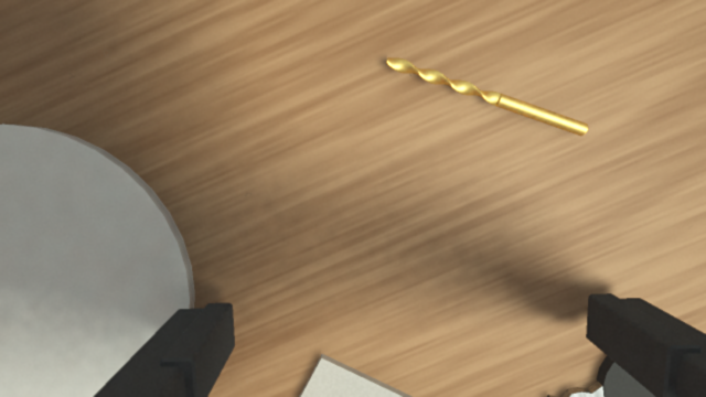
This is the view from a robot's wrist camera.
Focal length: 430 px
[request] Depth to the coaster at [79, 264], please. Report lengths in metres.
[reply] 0.113
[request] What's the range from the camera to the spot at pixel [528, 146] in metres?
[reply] 0.115
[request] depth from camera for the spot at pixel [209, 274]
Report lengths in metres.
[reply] 0.118
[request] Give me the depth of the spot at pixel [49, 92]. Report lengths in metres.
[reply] 0.111
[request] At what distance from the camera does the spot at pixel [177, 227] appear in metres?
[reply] 0.116
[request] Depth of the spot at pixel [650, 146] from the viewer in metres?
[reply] 0.116
